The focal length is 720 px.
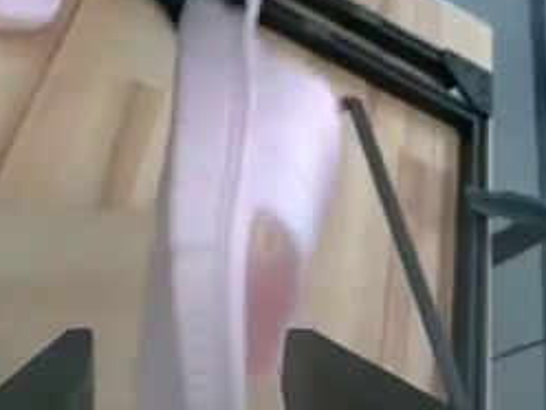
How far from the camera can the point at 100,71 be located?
0.570 meters

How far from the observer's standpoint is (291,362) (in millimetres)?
102

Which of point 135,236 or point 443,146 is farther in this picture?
point 443,146

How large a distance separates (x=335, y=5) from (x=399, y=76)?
94 mm

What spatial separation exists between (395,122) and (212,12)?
48.6cm

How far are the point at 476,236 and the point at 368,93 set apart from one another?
0.168 m

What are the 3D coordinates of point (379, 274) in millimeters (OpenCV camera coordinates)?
(85, 59, 625)

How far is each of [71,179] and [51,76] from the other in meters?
0.094

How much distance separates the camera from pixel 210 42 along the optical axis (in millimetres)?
240

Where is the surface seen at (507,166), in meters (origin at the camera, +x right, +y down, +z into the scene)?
(0.692, -0.114, 2.352)

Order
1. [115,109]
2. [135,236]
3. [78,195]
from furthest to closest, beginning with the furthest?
[115,109]
[78,195]
[135,236]

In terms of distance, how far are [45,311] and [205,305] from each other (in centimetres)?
27.2

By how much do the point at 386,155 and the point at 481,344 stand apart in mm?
189

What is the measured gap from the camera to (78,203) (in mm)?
503

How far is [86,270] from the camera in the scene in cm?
43.2

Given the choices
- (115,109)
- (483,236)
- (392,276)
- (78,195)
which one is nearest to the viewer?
(78,195)

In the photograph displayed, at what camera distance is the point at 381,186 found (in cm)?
66.3

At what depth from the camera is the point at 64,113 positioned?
0.533 meters

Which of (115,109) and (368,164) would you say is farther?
(368,164)

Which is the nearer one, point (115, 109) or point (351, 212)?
point (115, 109)

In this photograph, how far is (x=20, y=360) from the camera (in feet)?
1.262

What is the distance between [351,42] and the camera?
73.0 centimetres

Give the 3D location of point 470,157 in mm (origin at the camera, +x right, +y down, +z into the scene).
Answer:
(185, -45, 744)
